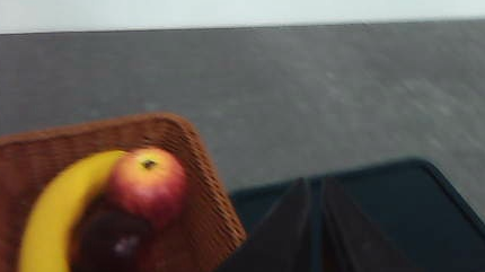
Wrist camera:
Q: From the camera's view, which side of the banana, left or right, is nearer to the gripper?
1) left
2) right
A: 2
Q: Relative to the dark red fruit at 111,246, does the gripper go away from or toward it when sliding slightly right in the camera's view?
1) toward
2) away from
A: 2
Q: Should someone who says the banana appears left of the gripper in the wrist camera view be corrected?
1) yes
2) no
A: 2
